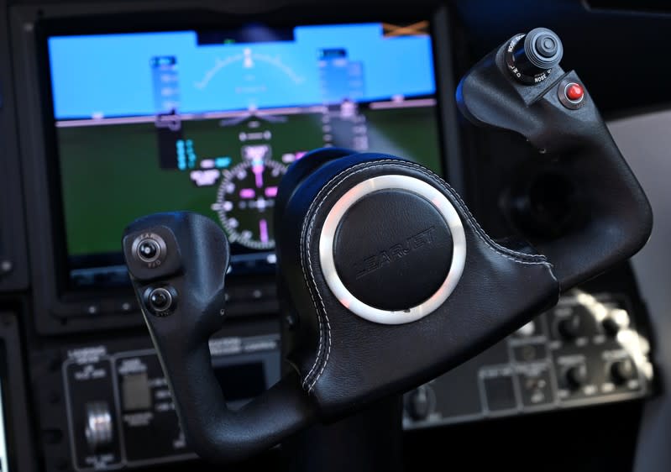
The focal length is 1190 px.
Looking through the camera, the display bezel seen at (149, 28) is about 102.6 cm away.
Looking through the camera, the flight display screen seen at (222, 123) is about 102.9 cm away.
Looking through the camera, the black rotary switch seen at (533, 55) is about 59.5 cm away.
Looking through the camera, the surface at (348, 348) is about 58.0 cm away.
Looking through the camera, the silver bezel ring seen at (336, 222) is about 58.0 cm away.
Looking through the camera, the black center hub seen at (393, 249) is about 58.3 cm away.
